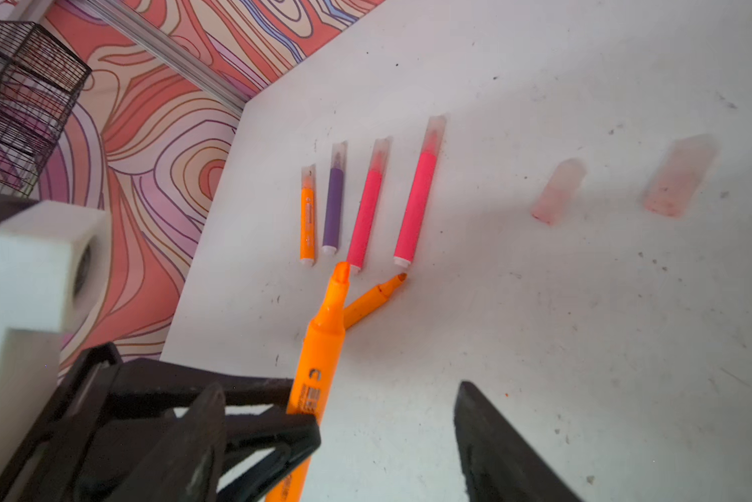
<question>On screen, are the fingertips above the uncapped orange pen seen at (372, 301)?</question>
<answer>no</answer>
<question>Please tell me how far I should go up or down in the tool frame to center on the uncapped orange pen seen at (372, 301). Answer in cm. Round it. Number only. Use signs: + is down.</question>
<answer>10</answer>
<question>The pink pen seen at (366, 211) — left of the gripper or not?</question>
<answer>no</answer>
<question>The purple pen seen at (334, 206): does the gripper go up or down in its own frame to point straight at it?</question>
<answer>down</answer>
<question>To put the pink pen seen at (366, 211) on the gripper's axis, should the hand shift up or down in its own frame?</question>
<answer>down</answer>
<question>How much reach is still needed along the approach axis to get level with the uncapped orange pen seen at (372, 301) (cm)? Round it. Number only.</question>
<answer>16</answer>
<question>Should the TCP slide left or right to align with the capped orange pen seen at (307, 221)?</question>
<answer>left</answer>
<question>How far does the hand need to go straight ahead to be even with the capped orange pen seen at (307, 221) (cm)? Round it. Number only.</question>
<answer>29</answer>
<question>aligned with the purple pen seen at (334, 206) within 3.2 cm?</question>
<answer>no</answer>
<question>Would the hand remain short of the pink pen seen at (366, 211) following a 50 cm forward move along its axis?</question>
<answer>no</answer>
